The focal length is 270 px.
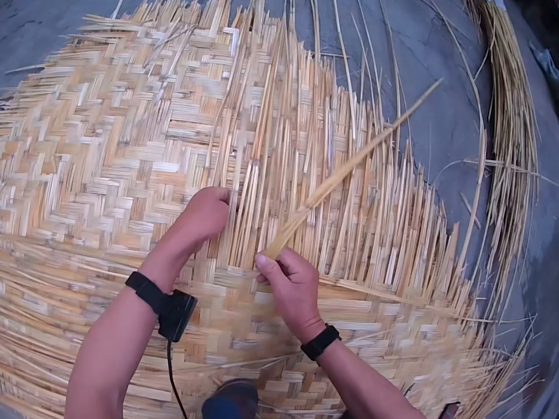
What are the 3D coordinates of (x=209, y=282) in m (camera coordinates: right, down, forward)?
(-0.115, 0.120, 0.424)

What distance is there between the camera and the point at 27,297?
14.02 inches

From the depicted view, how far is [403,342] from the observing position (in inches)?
20.20

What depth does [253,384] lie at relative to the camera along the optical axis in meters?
0.426

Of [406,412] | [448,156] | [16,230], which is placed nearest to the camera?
[406,412]

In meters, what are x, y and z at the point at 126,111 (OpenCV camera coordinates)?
(-0.284, -0.197, 0.437)

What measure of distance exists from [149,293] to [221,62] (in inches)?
17.70

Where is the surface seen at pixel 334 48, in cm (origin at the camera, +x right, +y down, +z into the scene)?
(14.3, -39.1, 56.8)

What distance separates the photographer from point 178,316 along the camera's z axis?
0.313 meters

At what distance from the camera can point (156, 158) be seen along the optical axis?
0.443 meters

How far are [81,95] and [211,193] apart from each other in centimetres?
38.2

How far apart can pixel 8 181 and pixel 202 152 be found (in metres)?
0.456

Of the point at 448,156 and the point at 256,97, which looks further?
the point at 448,156

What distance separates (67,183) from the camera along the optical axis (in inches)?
15.79

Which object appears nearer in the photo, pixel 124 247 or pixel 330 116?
pixel 124 247

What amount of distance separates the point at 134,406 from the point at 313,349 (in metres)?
0.398

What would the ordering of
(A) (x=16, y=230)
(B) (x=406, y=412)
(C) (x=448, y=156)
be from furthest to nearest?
(C) (x=448, y=156)
(A) (x=16, y=230)
(B) (x=406, y=412)

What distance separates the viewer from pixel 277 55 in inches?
19.38

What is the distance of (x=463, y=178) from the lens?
2.020 feet

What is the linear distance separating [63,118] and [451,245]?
35.14 inches

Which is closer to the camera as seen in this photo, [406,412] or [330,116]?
[406,412]

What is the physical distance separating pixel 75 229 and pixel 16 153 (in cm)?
25.9

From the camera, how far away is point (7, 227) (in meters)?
0.357
